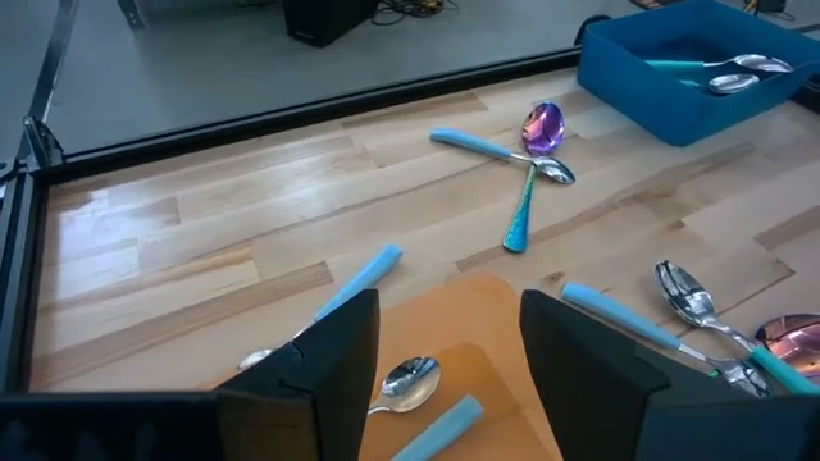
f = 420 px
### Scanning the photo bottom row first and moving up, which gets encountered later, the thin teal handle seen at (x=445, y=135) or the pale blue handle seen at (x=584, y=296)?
The thin teal handle.

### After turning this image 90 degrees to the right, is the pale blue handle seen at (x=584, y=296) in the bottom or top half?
Bottom.

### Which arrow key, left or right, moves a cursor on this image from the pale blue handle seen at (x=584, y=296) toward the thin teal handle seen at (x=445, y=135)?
Left.

